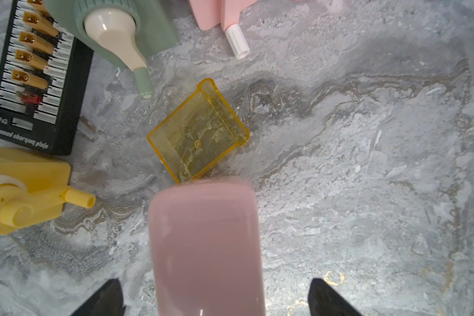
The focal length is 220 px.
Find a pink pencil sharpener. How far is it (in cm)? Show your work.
Pixel: (202, 214)
Edge pixels: (154, 270), (260, 261)
Size in pixels = sqrt((260 - 154)^2 + (270 - 261)^2) = 106 px
Physical size: about 5.0 cm
Depth = focal length * physical size / size in pixels = 220 * 5.0 / 106 = 10.4 cm
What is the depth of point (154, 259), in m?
0.106
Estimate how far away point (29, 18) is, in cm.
17.1
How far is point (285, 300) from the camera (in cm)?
17.2
